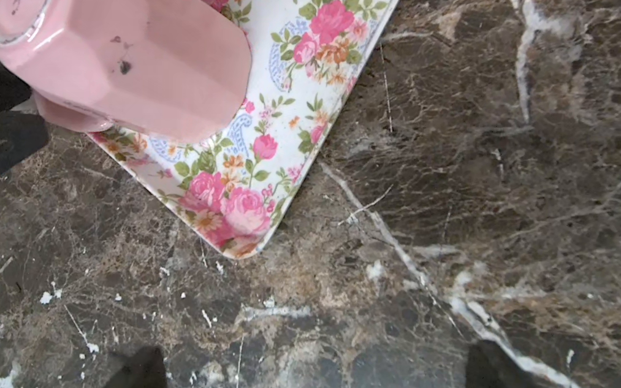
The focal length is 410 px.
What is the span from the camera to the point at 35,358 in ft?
0.997

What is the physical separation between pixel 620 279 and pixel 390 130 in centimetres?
11.4

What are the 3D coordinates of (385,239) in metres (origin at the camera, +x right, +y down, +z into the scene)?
(0.038, 0.020, 0.212)

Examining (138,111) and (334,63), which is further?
(334,63)

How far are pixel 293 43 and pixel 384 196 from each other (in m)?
0.101

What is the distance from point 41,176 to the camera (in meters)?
0.322

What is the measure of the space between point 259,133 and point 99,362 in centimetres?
17.1

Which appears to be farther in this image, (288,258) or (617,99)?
(288,258)

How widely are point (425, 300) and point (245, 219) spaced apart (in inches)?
4.14

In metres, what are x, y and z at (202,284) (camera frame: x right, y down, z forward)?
(-0.063, 0.047, 0.254)

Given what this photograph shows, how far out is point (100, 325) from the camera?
0.929 ft

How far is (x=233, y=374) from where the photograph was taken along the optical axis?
241 mm

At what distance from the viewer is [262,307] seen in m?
0.237

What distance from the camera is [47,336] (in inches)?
11.87

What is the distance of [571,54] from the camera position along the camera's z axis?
0.599 ft

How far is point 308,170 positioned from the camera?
23.2 cm

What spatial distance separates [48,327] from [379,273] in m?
0.236

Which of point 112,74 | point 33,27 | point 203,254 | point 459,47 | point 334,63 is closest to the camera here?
point 33,27

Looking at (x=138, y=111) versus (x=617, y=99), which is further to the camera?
(x=138, y=111)

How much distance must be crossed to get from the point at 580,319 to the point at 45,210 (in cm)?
34.1

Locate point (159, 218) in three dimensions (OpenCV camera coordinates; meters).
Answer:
(-0.096, 0.013, 0.271)

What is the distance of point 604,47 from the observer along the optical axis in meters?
0.177

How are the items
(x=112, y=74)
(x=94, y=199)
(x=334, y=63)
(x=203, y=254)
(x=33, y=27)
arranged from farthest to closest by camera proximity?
(x=94, y=199)
(x=203, y=254)
(x=334, y=63)
(x=112, y=74)
(x=33, y=27)
